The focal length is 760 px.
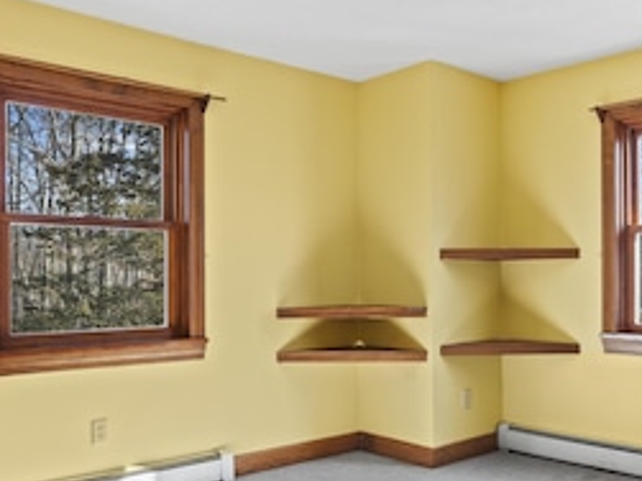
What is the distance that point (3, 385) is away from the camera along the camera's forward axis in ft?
12.5

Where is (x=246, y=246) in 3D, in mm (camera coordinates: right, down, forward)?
(-400, 46, 4606)

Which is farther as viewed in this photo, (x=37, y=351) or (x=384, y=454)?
(x=384, y=454)

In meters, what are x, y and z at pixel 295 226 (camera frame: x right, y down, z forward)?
(-0.12, -0.08, 4.82)

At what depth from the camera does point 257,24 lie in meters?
4.11

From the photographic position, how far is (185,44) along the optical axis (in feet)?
14.6

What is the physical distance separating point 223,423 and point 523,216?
88.8 inches

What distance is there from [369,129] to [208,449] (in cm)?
224

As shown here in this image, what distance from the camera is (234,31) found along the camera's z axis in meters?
4.26

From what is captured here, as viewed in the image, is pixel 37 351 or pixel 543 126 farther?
pixel 543 126

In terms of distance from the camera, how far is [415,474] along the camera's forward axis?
430 centimetres

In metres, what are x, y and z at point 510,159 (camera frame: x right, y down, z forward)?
(1.28, -0.53, 4.92)

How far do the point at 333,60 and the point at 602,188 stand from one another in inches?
70.6

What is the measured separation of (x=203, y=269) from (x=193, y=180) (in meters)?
0.50

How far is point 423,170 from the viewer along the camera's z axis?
4627mm

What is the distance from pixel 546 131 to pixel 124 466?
313cm

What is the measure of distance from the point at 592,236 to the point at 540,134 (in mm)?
775

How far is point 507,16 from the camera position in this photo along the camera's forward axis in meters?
3.79

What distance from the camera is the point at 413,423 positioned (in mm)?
4594

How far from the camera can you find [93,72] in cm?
413
